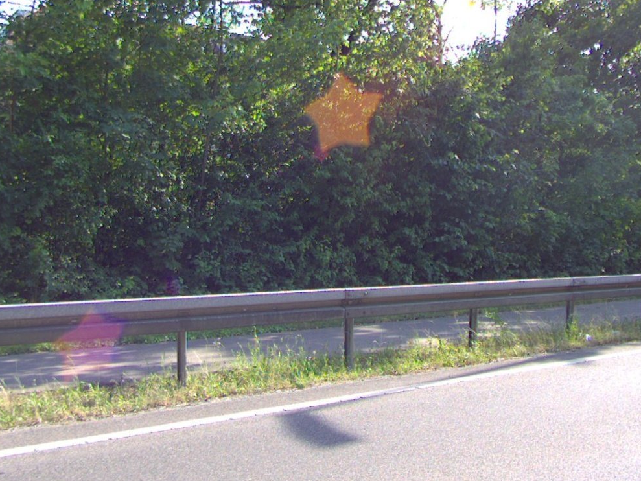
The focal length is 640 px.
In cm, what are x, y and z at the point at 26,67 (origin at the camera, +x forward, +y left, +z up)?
(805, 392, 222)

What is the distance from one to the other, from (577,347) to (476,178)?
5150 mm

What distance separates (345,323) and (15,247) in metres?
4.84

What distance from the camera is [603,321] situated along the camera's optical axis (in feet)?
32.1

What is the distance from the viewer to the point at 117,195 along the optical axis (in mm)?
8844

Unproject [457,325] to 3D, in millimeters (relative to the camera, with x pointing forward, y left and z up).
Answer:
(9607, -1962, -1170)

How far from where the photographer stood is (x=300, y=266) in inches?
450

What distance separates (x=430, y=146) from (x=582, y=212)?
8.21 metres

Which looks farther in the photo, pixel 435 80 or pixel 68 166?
pixel 435 80

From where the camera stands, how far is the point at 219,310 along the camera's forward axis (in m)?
5.94

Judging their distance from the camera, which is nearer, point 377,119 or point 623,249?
point 377,119

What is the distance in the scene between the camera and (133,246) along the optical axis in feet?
35.0

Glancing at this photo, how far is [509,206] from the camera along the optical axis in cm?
1383

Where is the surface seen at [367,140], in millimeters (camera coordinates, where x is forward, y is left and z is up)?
(11909, -855, 1785)

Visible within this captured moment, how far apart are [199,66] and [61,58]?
2.67 meters

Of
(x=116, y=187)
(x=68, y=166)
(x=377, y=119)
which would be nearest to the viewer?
(x=68, y=166)

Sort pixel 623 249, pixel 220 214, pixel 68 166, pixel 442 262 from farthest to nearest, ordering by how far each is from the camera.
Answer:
1. pixel 623 249
2. pixel 442 262
3. pixel 220 214
4. pixel 68 166

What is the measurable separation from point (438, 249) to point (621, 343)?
486 centimetres

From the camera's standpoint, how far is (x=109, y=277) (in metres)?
9.08

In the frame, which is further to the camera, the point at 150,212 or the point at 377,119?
the point at 377,119

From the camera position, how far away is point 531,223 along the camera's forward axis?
15.1 m

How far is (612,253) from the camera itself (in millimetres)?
16458

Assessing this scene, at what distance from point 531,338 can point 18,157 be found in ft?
24.0
